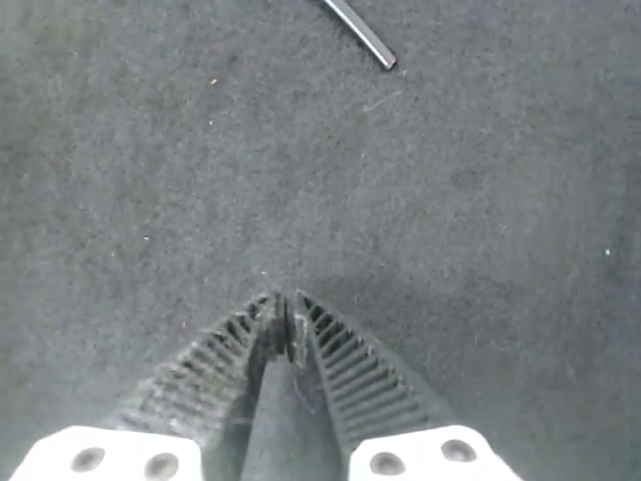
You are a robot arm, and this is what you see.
At what distance from the camera does point (388,222) appear?
a) 13 cm
b) 5 cm
c) 8 cm
-> a
Could you estimate how far point (224,66) is from the camera?
a) 14 cm
b) 8 cm
-> a
From where the camera sits, does point (410,278) lie nearer than point (208,424)?
a) Yes
b) No
-> b
Compute the depth of point (154,401) in camera coordinates.
a) 9 cm
b) 14 cm
-> a
Quick check: how far is point (224,66) from point (208,424)?
a) 18 cm
b) 10 cm
-> b
How far is point (260,190) from me, looking through this camera?
a) 30 cm
b) 14 cm
-> b
Range to point (531,161)?
a) 7 cm
b) 2 cm
c) 3 cm
d) 13 cm
-> d
